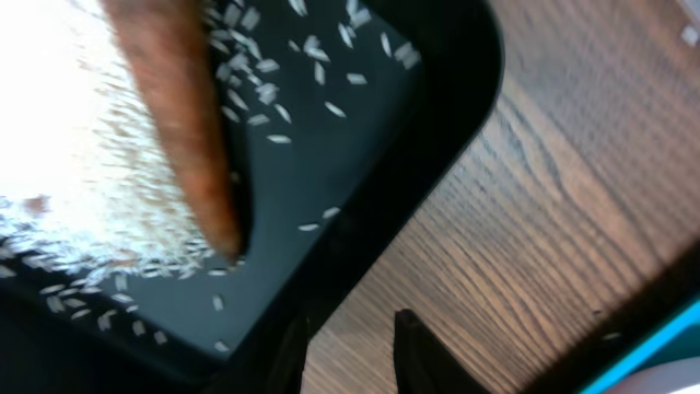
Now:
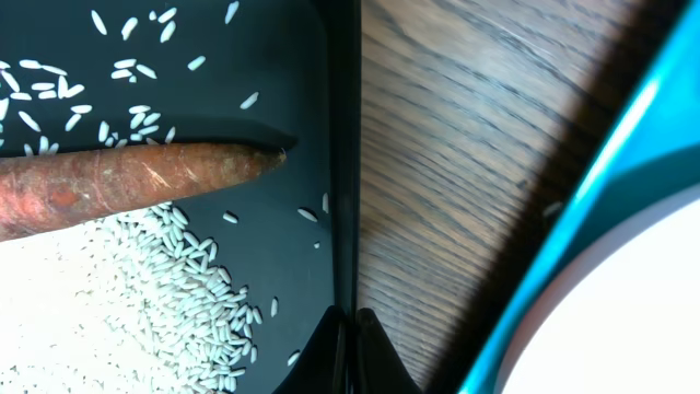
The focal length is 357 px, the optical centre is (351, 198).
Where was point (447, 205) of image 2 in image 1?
[539, 311]
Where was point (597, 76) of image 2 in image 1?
[678, 257]
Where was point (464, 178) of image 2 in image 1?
[559, 297]
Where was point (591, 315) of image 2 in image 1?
out of view
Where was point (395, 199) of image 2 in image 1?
[503, 296]
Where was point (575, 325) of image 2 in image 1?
out of view
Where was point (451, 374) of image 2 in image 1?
out of view
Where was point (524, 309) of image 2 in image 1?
out of view
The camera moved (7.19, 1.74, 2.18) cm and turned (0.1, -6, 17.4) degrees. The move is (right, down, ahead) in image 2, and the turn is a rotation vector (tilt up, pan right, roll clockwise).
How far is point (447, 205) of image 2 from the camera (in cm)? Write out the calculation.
In image 1: (539, 311)
Lens distortion: small
With the camera's turn undone = (539, 311) rotated by (-0.1, 6, -17.4) degrees = (617, 248)
Shift in x = 617 - 447 = 170 px
Pixels from centre = 617 - 351 = 266 px
Depth = (focal length * move right - pixels from centre * move ahead) / shift = (357 * 7.19 - 266 * 2.18) / 170 = (2566.83 - 579.88) / 170 = 1986.95 / 170 = 11.7 cm
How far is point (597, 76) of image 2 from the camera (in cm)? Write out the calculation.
In image 1: (678, 257)
Lens distortion: small
With the camera's turn undone = (678, 257) rotated by (-0.1, 6, -17.4) degrees = (757, 146)
Shift in x = 757 - 597 = 160 px
Pixels from centre = 757 - 351 = 406 px
Depth = (focal length * move right - pixels from centre * move ahead) / shift = (357 * 7.19 - 406 * 2.18) / 160 = (2566.83 - 885.08) / 160 = 1681.75 / 160 = 10.5 cm
